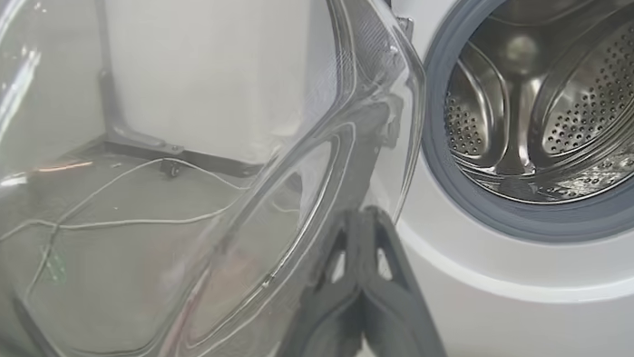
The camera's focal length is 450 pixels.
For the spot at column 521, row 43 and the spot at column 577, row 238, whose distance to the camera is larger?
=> The spot at column 521, row 43 is more distant.
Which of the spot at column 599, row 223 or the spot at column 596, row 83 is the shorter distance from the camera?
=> The spot at column 599, row 223 sits closer.
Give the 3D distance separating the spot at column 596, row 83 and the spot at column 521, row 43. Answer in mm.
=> Just about 164 mm.
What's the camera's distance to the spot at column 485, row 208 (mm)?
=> Around 535 mm.
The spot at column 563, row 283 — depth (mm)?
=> It's about 540 mm away.
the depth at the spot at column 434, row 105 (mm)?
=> 492 mm or so.
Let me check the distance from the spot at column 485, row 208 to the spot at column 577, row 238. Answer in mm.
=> Straight line: 121 mm.
